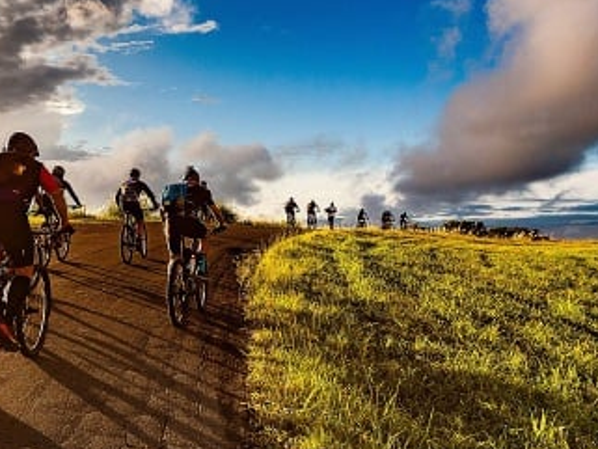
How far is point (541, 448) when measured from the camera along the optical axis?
5298mm

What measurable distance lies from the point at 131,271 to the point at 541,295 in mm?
9578

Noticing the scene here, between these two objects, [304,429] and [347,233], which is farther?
[347,233]

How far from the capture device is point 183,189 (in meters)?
10.0

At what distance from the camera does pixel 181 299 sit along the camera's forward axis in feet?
29.9

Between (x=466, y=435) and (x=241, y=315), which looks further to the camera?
(x=241, y=315)

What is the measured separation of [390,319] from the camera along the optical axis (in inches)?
406

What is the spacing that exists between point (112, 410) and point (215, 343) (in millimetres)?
3038

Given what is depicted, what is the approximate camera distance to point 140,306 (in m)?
9.96

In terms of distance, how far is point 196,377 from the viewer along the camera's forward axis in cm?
645

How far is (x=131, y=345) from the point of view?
7.39 meters

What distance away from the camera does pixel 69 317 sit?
851cm

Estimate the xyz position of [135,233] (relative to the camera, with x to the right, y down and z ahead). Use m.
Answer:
(-4.73, 0.27, 16.00)

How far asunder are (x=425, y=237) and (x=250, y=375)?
134ft

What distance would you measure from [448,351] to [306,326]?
74.7 inches

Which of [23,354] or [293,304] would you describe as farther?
[293,304]

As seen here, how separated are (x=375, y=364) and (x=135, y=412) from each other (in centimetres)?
323

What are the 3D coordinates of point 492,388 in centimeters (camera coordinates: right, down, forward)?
(197, 181, 698)

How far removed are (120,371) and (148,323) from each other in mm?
2559

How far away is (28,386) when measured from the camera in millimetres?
5376

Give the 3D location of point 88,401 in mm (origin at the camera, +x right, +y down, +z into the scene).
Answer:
(-2035, 1728, 5226)

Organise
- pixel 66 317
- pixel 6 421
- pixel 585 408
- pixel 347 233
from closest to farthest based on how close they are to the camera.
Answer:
pixel 6 421
pixel 585 408
pixel 66 317
pixel 347 233

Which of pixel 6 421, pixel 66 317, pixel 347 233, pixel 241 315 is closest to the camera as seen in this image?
pixel 6 421
